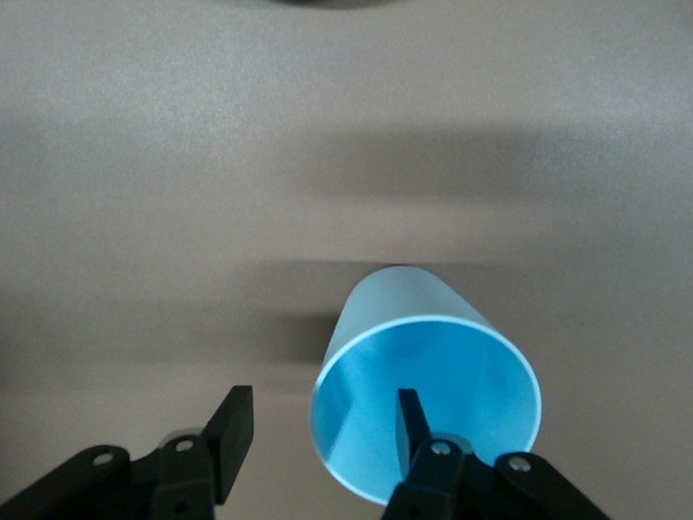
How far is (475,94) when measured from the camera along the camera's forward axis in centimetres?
18.4

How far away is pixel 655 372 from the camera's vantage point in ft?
0.745

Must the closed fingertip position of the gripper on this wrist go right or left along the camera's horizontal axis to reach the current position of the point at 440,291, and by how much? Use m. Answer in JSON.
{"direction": "right", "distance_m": 0.047}

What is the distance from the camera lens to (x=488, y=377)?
0.173 metres

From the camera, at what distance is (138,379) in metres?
0.229

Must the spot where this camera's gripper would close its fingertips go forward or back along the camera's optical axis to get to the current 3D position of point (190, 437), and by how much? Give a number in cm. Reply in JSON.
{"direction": "back", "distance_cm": 4.6}

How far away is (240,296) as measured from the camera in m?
0.214

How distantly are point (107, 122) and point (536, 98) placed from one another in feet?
0.631

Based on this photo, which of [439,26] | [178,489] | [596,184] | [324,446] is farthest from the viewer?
[596,184]

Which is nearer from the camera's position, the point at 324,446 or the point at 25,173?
the point at 324,446

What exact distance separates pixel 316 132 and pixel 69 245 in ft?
0.439

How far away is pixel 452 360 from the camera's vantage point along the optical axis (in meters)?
0.204

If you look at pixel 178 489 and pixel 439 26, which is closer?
pixel 178 489

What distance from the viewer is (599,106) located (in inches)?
7.31

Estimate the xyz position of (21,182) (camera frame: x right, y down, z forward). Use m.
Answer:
(-0.155, -0.039, 0.196)

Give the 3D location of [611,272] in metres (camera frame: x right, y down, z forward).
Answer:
(0.132, 0.004, 0.210)

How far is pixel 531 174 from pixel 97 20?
0.201 meters

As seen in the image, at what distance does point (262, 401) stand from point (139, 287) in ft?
0.293

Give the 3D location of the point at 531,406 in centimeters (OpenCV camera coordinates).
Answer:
(6.1, 4.8, 14.1)

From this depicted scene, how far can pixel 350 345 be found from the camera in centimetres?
13.2

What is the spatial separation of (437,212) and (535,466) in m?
0.122

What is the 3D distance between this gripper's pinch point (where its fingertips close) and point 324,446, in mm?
22

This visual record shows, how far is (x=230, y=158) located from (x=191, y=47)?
0.159 ft

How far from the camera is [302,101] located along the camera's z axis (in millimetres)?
185

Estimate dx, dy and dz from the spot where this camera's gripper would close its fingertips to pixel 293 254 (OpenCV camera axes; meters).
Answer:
(-0.017, -0.067, 0.042)

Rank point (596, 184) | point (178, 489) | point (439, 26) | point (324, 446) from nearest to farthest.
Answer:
point (178, 489), point (324, 446), point (439, 26), point (596, 184)

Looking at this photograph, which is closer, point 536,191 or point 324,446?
point 324,446
